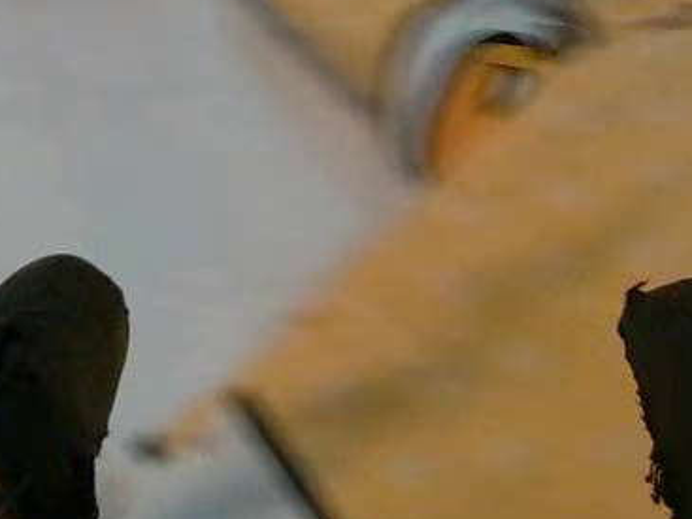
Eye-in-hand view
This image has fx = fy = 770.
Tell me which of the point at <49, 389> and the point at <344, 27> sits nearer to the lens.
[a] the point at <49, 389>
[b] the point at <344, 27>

a

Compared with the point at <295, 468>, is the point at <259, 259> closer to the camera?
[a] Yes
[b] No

b

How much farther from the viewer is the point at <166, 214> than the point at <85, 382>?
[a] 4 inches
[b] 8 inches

b

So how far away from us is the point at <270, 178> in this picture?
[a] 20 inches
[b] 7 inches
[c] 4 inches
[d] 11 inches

d

